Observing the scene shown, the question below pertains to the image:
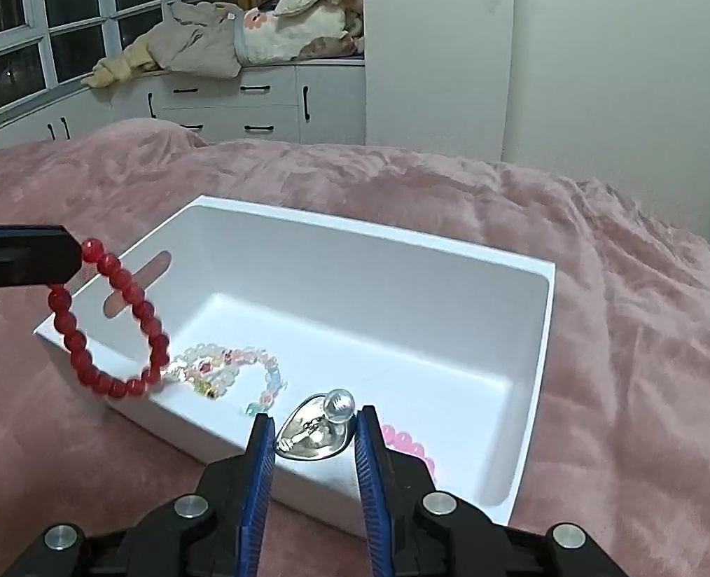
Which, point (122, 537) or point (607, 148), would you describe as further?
point (607, 148)

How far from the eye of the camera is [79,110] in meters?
1.612

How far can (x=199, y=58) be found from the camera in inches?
56.72

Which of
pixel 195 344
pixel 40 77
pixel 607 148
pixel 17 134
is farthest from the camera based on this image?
pixel 40 77

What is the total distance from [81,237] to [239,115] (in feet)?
4.413

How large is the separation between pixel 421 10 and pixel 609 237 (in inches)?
31.29

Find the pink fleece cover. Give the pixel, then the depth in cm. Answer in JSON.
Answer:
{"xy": [632, 303], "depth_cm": 34.9}

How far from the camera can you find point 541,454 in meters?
0.246

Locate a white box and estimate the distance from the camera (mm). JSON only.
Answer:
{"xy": [457, 261], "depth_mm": 271}

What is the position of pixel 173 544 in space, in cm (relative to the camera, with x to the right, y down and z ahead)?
(-3.2, 4.6, 6.2)

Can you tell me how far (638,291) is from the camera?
14.20 inches

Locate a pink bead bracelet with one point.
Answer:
(412, 443)

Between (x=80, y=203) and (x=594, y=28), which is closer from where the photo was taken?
(x=80, y=203)

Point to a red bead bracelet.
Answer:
(114,324)

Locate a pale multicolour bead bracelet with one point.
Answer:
[233, 370]

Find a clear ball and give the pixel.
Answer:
[339, 405]

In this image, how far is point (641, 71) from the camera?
0.836 m

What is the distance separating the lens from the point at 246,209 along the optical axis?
32.8 cm

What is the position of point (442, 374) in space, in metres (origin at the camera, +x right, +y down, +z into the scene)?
(0.066, 0.064, 0.317)

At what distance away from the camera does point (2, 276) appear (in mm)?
102

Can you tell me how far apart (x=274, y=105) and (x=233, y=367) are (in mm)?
1454

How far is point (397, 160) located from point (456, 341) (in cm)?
38.7

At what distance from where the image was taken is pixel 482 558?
6.2cm
